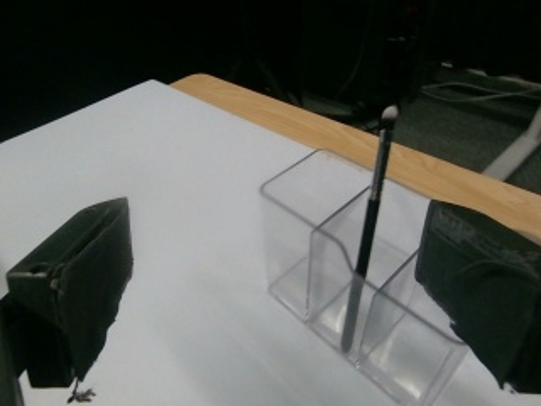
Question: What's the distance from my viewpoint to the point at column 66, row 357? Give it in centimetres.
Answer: 6.2

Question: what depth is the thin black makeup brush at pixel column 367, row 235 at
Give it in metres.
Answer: 0.228

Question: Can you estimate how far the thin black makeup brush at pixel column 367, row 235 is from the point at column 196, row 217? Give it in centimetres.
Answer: 17.8

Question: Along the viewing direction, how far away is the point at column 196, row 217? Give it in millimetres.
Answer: 350

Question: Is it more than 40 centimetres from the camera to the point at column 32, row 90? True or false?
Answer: True

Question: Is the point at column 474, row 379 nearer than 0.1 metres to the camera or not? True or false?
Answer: False

